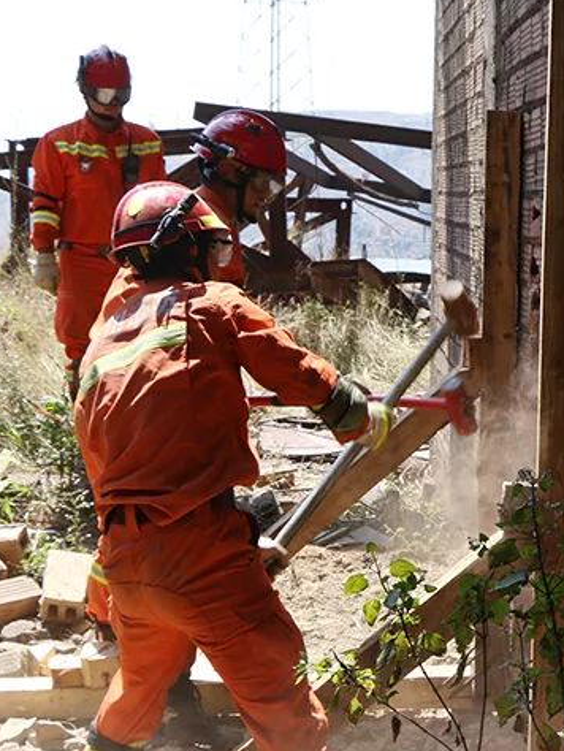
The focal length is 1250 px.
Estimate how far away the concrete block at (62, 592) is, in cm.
509.4
